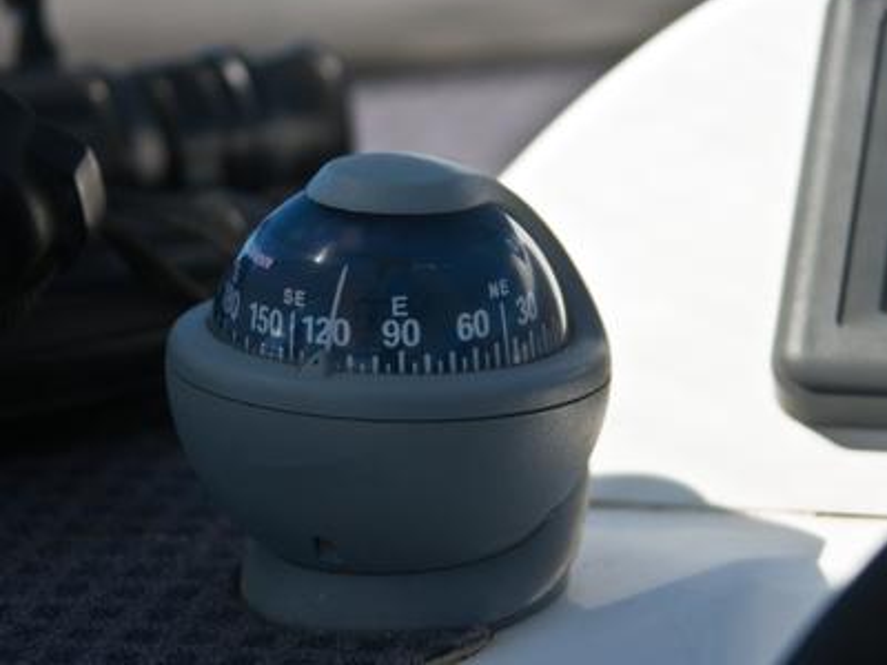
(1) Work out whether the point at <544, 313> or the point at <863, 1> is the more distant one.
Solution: The more distant is the point at <863, 1>.
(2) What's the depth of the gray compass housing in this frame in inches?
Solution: 26.8 inches, roughly.
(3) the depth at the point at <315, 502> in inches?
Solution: Estimated at 27.3 inches.
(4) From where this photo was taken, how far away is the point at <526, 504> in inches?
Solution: About 27.8 inches from the camera.
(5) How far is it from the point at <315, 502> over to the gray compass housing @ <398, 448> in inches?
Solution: Estimated: 1.0 inches.
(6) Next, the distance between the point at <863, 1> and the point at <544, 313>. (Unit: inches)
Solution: About 6.8 inches.
